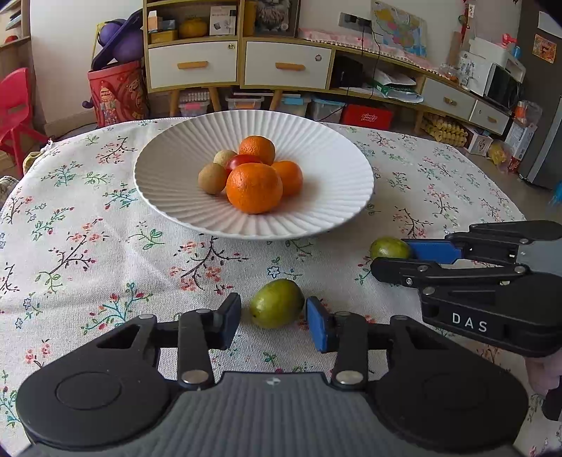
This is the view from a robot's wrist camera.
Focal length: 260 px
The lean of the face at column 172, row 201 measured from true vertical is 61°.
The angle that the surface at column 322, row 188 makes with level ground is 27°.
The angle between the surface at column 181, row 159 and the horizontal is 26°.
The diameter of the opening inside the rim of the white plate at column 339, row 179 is 19.6 cm.
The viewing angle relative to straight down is 46°.
